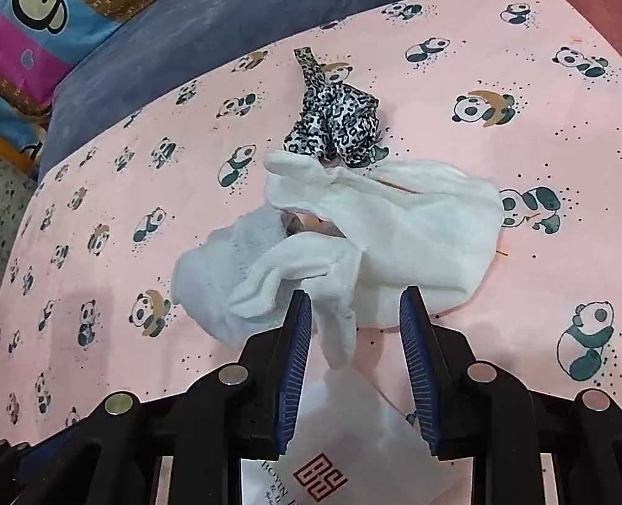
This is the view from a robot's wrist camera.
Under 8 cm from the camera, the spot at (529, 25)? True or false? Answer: False.
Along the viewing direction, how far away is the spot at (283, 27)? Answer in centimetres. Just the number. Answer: 46.0
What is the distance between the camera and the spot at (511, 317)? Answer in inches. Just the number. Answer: 5.2
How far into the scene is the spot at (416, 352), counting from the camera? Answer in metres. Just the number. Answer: 0.095
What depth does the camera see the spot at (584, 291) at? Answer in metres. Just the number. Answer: 0.122
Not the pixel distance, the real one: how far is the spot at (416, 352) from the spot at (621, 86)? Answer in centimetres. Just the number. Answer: 19.1
